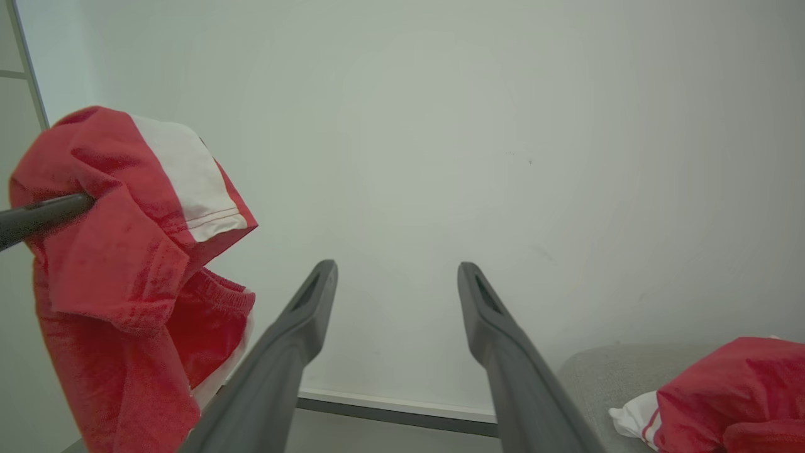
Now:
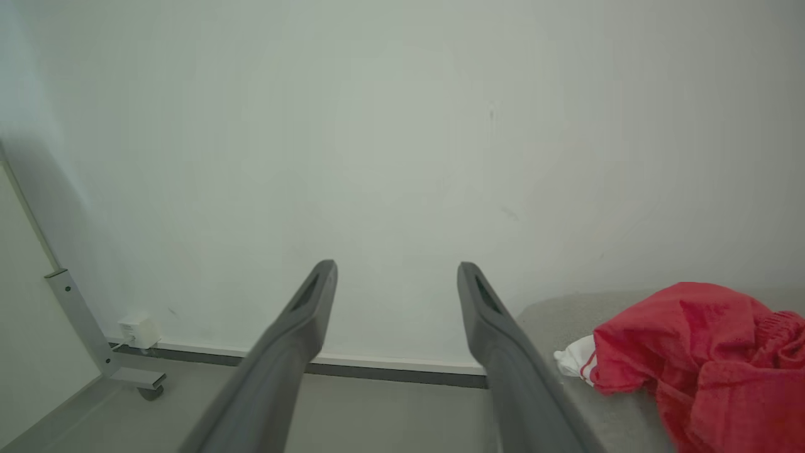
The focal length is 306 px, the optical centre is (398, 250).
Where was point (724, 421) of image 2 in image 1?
out of view
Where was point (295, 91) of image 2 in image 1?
[338, 138]
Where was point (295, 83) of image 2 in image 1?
[338, 131]
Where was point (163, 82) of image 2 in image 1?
[214, 128]
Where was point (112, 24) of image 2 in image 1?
[171, 75]
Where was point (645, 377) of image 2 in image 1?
[716, 446]
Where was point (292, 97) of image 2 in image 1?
[335, 143]
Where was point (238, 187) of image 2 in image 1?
[277, 225]
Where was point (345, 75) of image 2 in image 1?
[387, 123]
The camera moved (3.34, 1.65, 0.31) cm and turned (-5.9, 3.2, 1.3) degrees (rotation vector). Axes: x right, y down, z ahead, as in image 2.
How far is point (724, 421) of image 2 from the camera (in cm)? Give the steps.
In image 1: out of view, so can't triangulate
Depth ≈ 17.3 cm
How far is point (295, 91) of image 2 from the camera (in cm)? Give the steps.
In image 1: (338, 138)
Lens distortion: small
Corrected for the turn = (338, 138) rotated by (5.9, -3.2, -1.3) degrees = (314, 101)
Parallax in x = 314 − 295 = 19 px
Pixels from centre = 314 − 398 = -84 px
Depth = (focal length × move right − pixels from centre × move ahead) / parallax = (306 × 3.34 − (-84) × 0.31) / 19 = (1022.04 − (-26.04)) / 19 = 1048.08 / 19 = 55.2 cm
